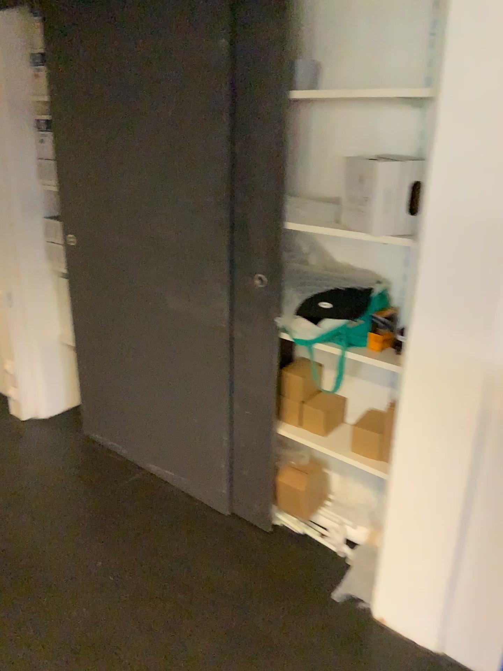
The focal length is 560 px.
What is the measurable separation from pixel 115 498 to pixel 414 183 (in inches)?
70.4

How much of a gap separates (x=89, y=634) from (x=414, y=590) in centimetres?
105

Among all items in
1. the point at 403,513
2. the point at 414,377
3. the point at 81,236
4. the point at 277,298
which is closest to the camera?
the point at 414,377

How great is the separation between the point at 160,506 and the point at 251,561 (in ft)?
1.67

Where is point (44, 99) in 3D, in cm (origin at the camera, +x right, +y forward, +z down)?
(-96, 261, -107)

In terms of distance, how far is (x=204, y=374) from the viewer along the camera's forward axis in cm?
221

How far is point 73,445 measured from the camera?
112 inches

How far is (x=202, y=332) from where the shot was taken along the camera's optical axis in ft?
7.09

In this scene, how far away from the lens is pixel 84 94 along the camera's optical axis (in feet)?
7.34

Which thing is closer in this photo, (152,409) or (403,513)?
(403,513)

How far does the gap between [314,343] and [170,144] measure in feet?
2.89

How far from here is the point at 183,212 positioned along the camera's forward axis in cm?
205

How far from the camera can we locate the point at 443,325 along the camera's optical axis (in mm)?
1467

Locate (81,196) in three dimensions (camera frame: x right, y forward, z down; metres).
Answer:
(-0.74, 2.44, -0.57)

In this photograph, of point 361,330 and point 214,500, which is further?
point 214,500

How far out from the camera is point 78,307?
2.66 metres

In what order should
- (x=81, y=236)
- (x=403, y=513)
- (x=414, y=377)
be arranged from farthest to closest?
(x=81, y=236), (x=403, y=513), (x=414, y=377)

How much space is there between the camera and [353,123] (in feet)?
6.08

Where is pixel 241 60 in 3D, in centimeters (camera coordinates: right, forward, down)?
(-3, 174, -84)

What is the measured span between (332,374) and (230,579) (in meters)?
0.84

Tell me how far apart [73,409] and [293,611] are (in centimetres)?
182

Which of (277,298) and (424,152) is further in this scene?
(277,298)

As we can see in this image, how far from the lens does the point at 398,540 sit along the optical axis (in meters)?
1.73
